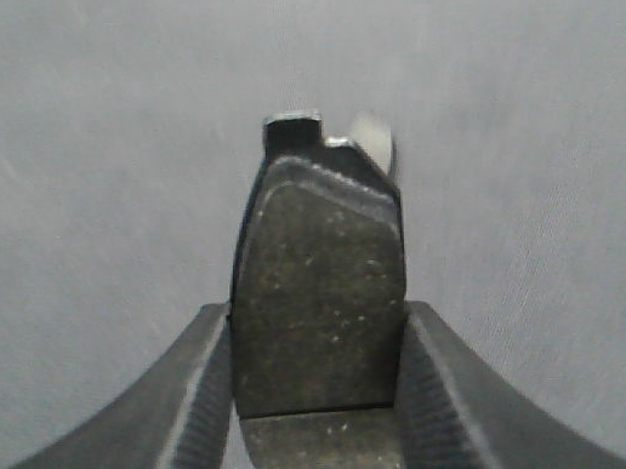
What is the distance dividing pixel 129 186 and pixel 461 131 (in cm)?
21.4

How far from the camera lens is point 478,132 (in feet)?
1.225

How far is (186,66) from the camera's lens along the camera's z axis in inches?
16.87

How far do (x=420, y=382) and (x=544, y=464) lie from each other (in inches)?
1.37

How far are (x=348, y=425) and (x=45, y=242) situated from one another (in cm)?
30.3

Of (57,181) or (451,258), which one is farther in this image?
(57,181)

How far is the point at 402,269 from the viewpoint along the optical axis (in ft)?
0.389

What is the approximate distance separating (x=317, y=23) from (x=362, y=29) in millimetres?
34

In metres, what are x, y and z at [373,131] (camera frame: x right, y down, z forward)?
(0.037, -0.064, 0.365)

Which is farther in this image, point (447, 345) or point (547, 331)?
point (547, 331)

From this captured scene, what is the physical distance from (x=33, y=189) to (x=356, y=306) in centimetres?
33.7

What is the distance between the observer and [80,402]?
12.74 inches

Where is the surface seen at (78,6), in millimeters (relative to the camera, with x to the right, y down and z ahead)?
(-188, -183, 473)

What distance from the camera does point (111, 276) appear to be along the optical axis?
13.99 inches

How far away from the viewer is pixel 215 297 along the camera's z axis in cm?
34.2

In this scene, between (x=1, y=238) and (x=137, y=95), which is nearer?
(x=1, y=238)

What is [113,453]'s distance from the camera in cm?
7.3

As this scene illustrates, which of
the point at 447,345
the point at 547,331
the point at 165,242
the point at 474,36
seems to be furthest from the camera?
the point at 474,36

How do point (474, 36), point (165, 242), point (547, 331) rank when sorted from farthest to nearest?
point (474, 36) > point (165, 242) > point (547, 331)

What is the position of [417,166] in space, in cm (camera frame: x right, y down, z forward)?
(6.4, -4.2, 36.6)

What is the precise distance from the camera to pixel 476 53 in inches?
15.97

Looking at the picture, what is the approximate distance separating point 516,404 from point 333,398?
46mm

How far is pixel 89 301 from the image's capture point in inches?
13.78
